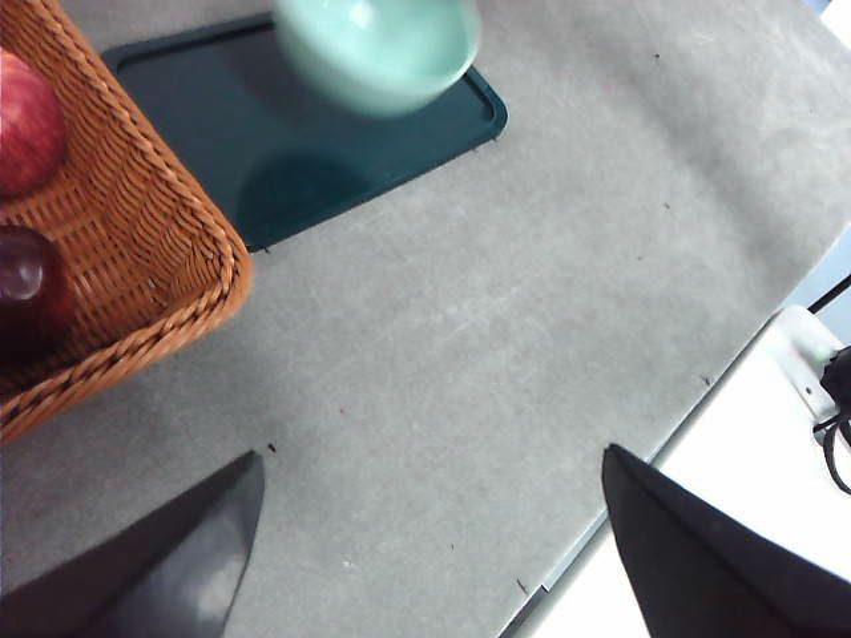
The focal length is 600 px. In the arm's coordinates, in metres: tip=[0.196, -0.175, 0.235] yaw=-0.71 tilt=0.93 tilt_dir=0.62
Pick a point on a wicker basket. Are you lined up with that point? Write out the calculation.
Wicker basket: at (161, 266)
Going straight down, the gripper lands at: (306, 592)
Offset right in the picture ≈ -0.098 m
Offset up in the picture ≈ 0.153 m
Picture right, in the arm's axes = (cos(yaw), sin(yaw)) = (cos(-0.71), sin(-0.71)) = (0.758, -0.652)
Picture up, in the arm's axes = (-sin(yaw), cos(yaw)) = (0.652, 0.758)
Move = offset right · picture right + offset up · picture up = -0.098 · (0.758, -0.652) + 0.153 · (0.652, 0.758) = (0.025, 0.180) m
New position = tip + move = (0.196, -0.175) + (0.025, 0.180) = (0.221, 0.005) m
Length of the move = √(0.025² + 0.180²) = 0.182 m
Lined up (within 0.02 m)? 0.182 ≥ 0.02, so no
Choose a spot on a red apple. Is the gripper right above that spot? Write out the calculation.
Red apple: at (33, 145)
Going straight down, the gripper lands at: (306, 592)
Offset right in the picture ≈ -0.158 m
Offset up in the picture ≈ 0.182 m
Picture right, in the arm's axes = (cos(yaw), sin(yaw)) = (cos(-0.71), sin(-0.71)) = (0.758, -0.652)
Picture up, in the arm's axes = (-sin(yaw), cos(yaw)) = (0.652, 0.758)
Move = offset right · picture right + offset up · picture up = -0.158 · (0.758, -0.652) + 0.182 · (0.652, 0.758) = (-0.001, 0.241) m
New position = tip + move = (0.196, -0.175) + (-0.001, 0.241) = (0.195, 0.066) m
Length of the move = √((-0.001)² + 0.241²) = 0.241 m
Lined up (within 0.02 m)? 0.241 ≥ 0.02, so no
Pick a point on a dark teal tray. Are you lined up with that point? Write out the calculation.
Dark teal tray: at (285, 160)
Going straight down, the gripper lands at: (306, 592)
Offset right in the picture ≈ -0.045 m
Offset up in the picture ≈ 0.261 m
Picture right, in the arm's axes = (cos(yaw), sin(yaw)) = (cos(-0.71), sin(-0.71)) = (0.758, -0.652)
Picture up, in the arm's axes = (-sin(yaw), cos(yaw)) = (0.652, 0.758)
Move = offset right · picture right + offset up · picture up = -0.045 · (0.758, -0.652) + 0.261 · (0.652, 0.758) = (0.136, 0.227) m
New position = tip + move = (0.196, -0.175) + (0.136, 0.227) = (0.332, 0.052) m
Length of the move = √(0.136² + 0.227²) = 0.265 m
Lined up (within 0.02 m)? 0.265 ≥ 0.02, so no
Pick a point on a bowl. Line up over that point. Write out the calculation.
Bowl: at (382, 56)
Going straight down, the gripper lands at: (306, 592)
Offset right in the picture ≈ 0.008 m
Offset up in the picture ≈ 0.337 m
Picture right, in the arm's axes = (cos(yaw), sin(yaw)) = (cos(-0.71), sin(-0.71)) = (0.758, -0.652)
Picture up, in the arm's axes = (-sin(yaw), cos(yaw)) = (0.652, 0.758)
Move = offset right · picture right + offset up · picture up = 0.008 · (0.758, -0.652) + 0.337 · (0.652, 0.758) = (0.226, 0.250) m
New position = tip + move = (0.196, -0.175) + (0.226, 0.250) = (0.422, 0.075) m
Length of the move = √(0.226² + 0.250²) = 0.337 m
Lined up before moving (within 0.02 m)? 0.337 ≥ 0.02, so no
